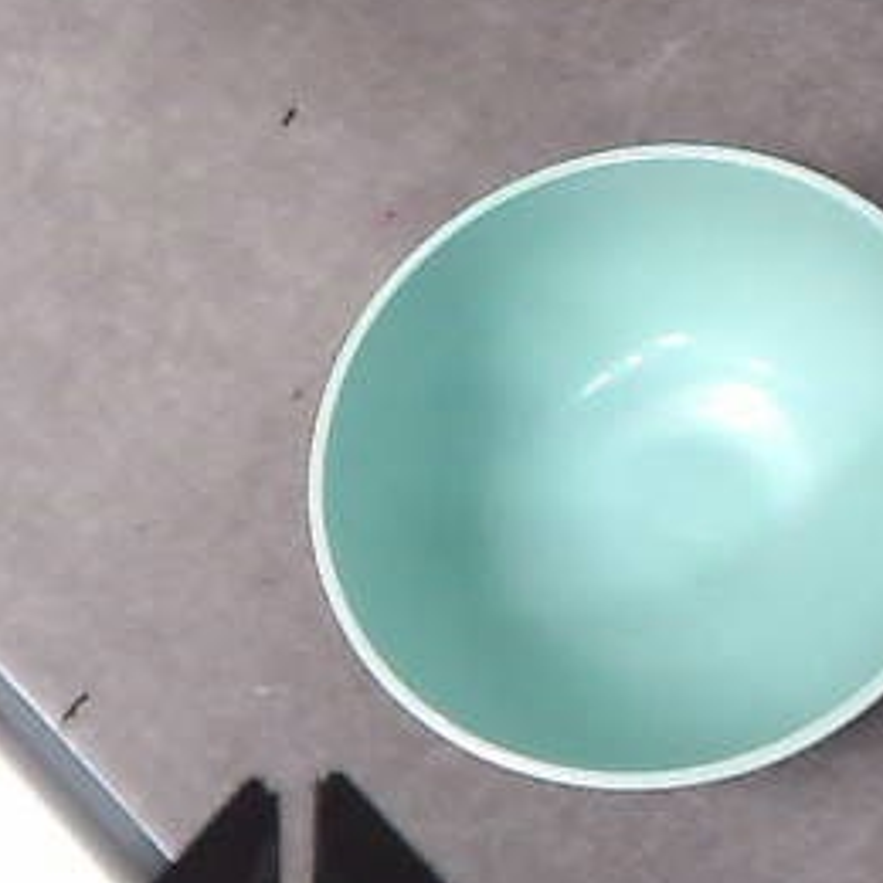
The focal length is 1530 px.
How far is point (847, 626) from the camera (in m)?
0.28
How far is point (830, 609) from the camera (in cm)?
28.7
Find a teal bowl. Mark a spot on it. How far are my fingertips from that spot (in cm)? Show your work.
Where the fingertips would meet: at (300, 828), depth: about 12.3 cm
Teal bowl: at (650, 480), depth: about 32.2 cm
Ahead = object depth - fingertip depth = 32.2 - 12.3 = 19.9 cm
Right of the fingertips: about 7.5 cm
Down from the fingertips: about -2.5 cm
Straight-line distance = sqrt(ahead^2 + right^2 + down^2) = sqrt(19.9^2 + 7.5^2 + (-2.5)^2) = 21.4 cm
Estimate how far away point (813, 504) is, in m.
0.30
